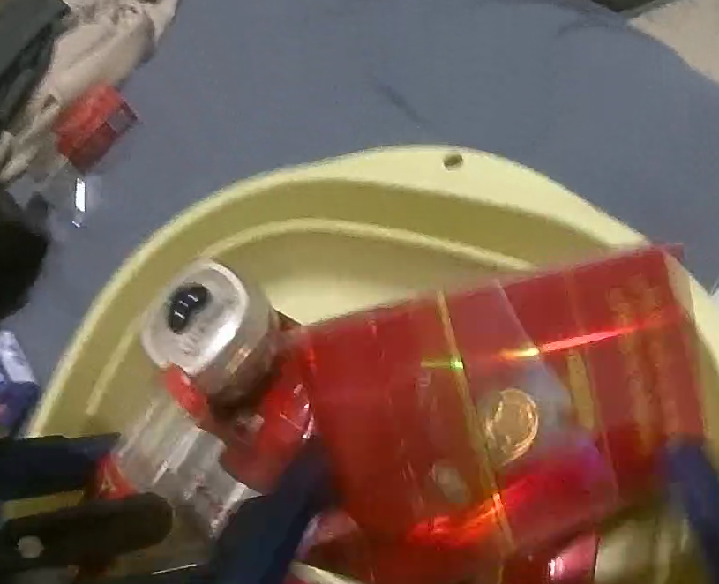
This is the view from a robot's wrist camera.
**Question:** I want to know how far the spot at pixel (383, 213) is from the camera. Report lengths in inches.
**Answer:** 8.2 in

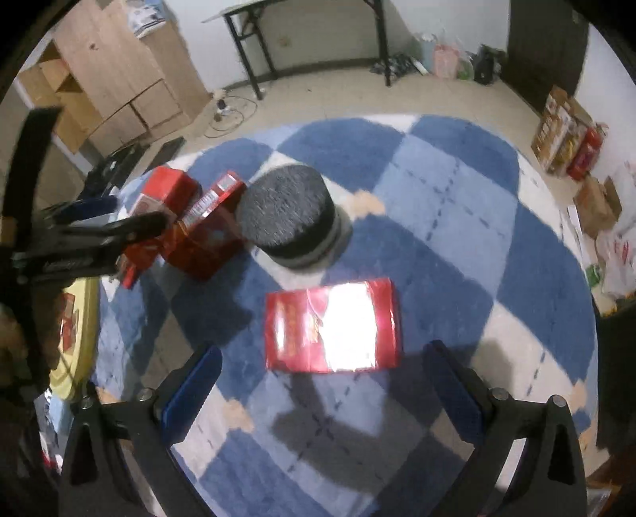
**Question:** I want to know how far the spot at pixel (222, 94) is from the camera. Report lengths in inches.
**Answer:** 58.9 in

